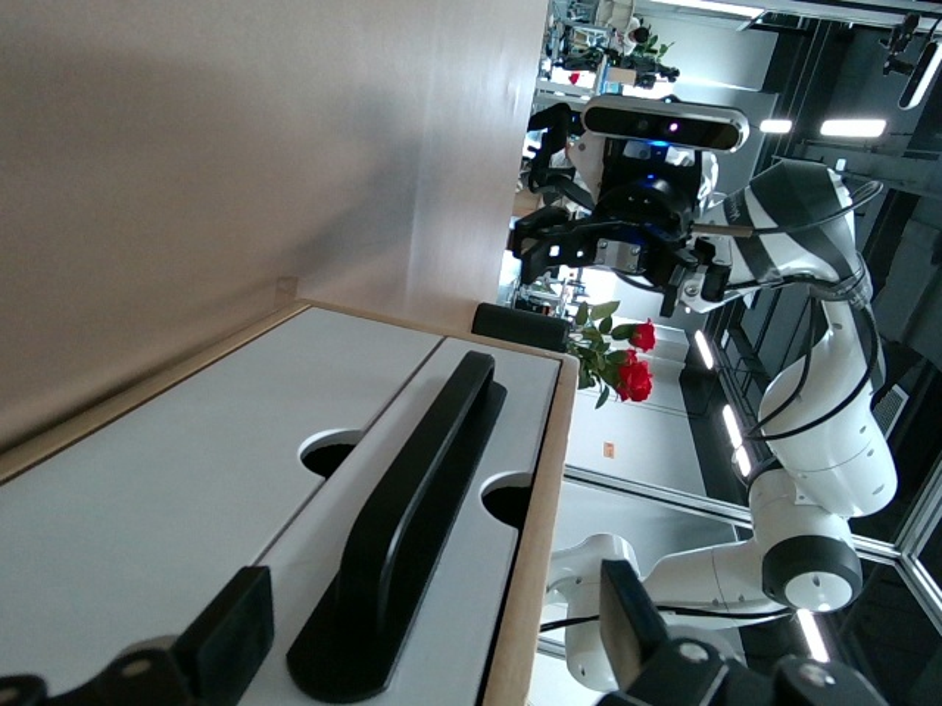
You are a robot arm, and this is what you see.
Can you see if the handle located at (x=345, y=650) is left of the fingertips? yes
Estimate the camera's range to the handle located at (x=345, y=650). Use m. around 0.159 m
